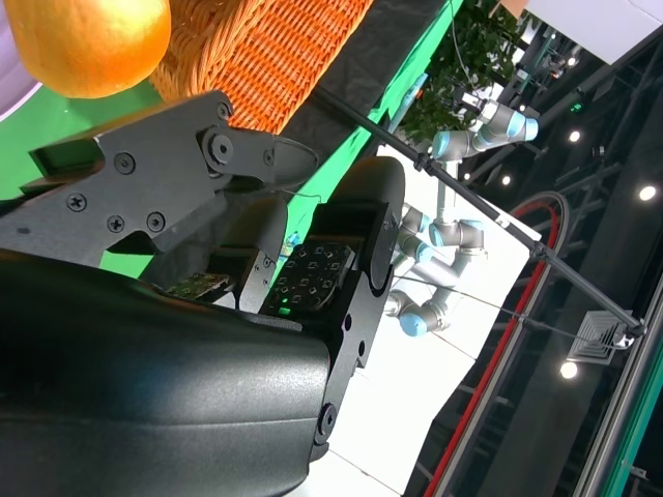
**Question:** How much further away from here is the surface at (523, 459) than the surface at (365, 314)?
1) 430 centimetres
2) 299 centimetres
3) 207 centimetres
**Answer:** 2) 299 centimetres

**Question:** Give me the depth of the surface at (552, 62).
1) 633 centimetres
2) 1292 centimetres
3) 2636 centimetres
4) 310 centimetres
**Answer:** 1) 633 centimetres

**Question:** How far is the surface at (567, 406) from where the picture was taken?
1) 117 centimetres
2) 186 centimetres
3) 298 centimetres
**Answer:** 3) 298 centimetres

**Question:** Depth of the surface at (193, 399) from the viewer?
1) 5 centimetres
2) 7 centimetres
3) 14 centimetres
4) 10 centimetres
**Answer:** 2) 7 centimetres

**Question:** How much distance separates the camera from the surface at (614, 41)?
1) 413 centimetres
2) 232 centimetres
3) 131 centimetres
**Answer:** 2) 232 centimetres

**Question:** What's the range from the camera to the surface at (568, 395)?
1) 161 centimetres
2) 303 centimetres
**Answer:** 2) 303 centimetres

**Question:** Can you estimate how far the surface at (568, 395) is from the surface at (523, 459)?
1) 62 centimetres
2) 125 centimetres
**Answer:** 1) 62 centimetres

